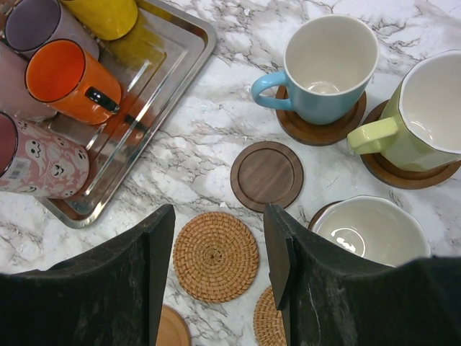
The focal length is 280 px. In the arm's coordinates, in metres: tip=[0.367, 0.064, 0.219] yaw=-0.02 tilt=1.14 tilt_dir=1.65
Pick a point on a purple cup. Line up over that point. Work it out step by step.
Purple cup: pixel (37, 21)
Where the gripper would land: (259, 229)
Gap right in the picture ≈ -0.278 m
Gap up in the picture ≈ 0.273 m
Picture right, in the arm's axes = (cos(yaw), sin(yaw)) = (cos(-0.02), sin(-0.02)) = (1.000, -0.020)
Picture up, in the arm's axes = (-sin(yaw), cos(yaw)) = (0.020, 1.000)
Move = gap right * picture right + gap up * picture up = -0.278 * (1.000, -0.020) + 0.273 * (0.020, 1.000) = (-0.273, 0.279) m
Target = tip + move = (0.367, 0.064) + (-0.273, 0.279) = (0.094, 0.343) m
Length of the move = sqrt((-0.273)^2 + 0.279^2) = 0.390 m
Lined up before the move (within 0.02 m)? 0.390 >= 0.02, so no
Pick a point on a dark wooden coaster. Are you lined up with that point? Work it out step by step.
Dark wooden coaster: pixel (266, 172)
Where the gripper would land: (259, 229)
Gap right in the picture ≈ 0.013 m
Gap up in the picture ≈ 0.068 m
Picture right, in the arm's axes = (cos(yaw), sin(yaw)) = (cos(-0.02), sin(-0.02)) = (1.000, -0.020)
Picture up, in the arm's axes = (-sin(yaw), cos(yaw)) = (0.020, 1.000)
Move = gap right * picture right + gap up * picture up = 0.013 * (1.000, -0.020) + 0.068 * (0.020, 1.000) = (0.014, 0.068) m
Target = tip + move = (0.367, 0.064) + (0.014, 0.068) = (0.381, 0.132) m
Length of the move = sqrt(0.014^2 + 0.068^2) = 0.069 m
Lined up (within 0.02 m)? 0.069 >= 0.02, so no
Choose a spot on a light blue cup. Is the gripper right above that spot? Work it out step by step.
Light blue cup: pixel (332, 54)
Where the gripper would land: (259, 229)
Gap right in the picture ≈ 0.091 m
Gap up in the picture ≈ 0.175 m
Picture right, in the arm's axes = (cos(yaw), sin(yaw)) = (cos(-0.02), sin(-0.02)) = (1.000, -0.020)
Picture up, in the arm's axes = (-sin(yaw), cos(yaw)) = (0.020, 1.000)
Move = gap right * picture right + gap up * picture up = 0.091 * (1.000, -0.020) + 0.175 * (0.020, 1.000) = (0.095, 0.173) m
Target = tip + move = (0.367, 0.064) + (0.095, 0.173) = (0.462, 0.237) m
Length of the move = sqrt(0.095^2 + 0.173^2) = 0.197 m
Lined up (within 0.02 m)? 0.197 >= 0.02, so no
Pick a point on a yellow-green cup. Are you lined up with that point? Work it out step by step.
Yellow-green cup: pixel (415, 133)
Where the gripper would land: (259, 229)
Gap right in the picture ≈ 0.135 m
Gap up in the picture ≈ 0.063 m
Picture right, in the arm's axes = (cos(yaw), sin(yaw)) = (cos(-0.02), sin(-0.02)) = (1.000, -0.020)
Picture up, in the arm's axes = (-sin(yaw), cos(yaw)) = (0.020, 1.000)
Move = gap right * picture right + gap up * picture up = 0.135 * (1.000, -0.020) + 0.063 * (0.020, 1.000) = (0.136, 0.060) m
Target = tip + move = (0.367, 0.064) + (0.136, 0.060) = (0.503, 0.124) m
Length of the move = sqrt(0.136^2 + 0.060^2) = 0.149 m
Lined up (within 0.02 m)? 0.149 >= 0.02, so no
